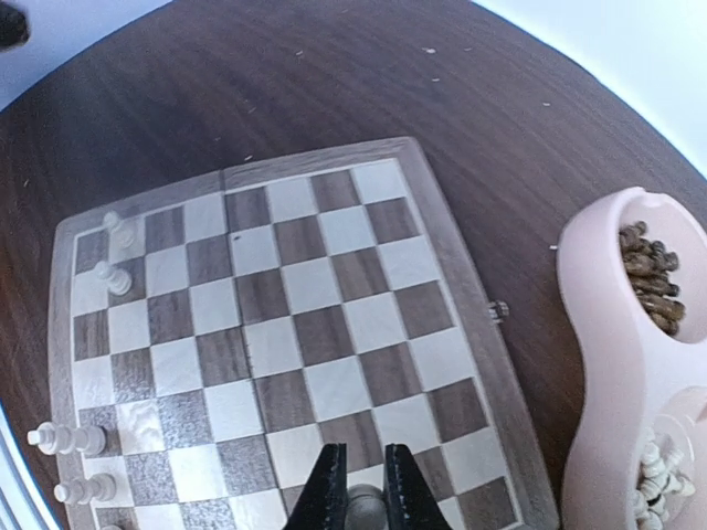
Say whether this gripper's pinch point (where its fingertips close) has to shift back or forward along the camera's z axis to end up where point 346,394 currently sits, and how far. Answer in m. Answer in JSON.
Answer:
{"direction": "forward", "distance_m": 0.098}

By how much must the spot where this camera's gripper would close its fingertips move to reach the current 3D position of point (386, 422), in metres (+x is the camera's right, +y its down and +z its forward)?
(0.013, 0.030, 0.093)

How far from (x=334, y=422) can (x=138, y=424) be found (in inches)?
4.43

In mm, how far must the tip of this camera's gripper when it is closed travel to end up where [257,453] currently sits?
108

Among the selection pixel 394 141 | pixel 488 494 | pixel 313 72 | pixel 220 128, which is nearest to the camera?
pixel 488 494

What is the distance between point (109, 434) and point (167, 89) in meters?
0.32

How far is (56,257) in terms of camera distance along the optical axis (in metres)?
0.21

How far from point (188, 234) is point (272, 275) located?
0.07 meters

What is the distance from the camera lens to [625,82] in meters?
0.37

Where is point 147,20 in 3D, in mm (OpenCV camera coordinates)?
(-296, -337, 391)

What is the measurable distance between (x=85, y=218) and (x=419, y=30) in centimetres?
39.8

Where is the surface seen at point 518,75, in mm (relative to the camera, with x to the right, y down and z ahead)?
(180, -209, 360)

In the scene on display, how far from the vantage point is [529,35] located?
409 millimetres

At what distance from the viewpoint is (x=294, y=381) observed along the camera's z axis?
7.54 inches

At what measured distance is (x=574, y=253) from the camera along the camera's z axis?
0.24 m

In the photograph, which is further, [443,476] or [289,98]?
[289,98]

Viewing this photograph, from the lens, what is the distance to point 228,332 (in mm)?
200

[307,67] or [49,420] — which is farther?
[307,67]

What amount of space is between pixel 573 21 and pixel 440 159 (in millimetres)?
334

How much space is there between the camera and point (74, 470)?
0.510ft

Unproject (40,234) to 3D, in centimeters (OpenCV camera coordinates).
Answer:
(-27.9, -2.3, 24.5)

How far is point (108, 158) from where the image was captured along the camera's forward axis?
0.28 m

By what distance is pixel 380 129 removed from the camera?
0.30 metres

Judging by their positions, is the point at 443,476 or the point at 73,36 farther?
the point at 73,36

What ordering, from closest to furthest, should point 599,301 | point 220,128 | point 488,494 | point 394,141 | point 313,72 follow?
1. point 488,494
2. point 599,301
3. point 394,141
4. point 220,128
5. point 313,72

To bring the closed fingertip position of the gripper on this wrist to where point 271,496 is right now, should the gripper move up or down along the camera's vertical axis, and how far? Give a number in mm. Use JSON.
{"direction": "down", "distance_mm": 67}

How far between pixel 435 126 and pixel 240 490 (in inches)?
12.13
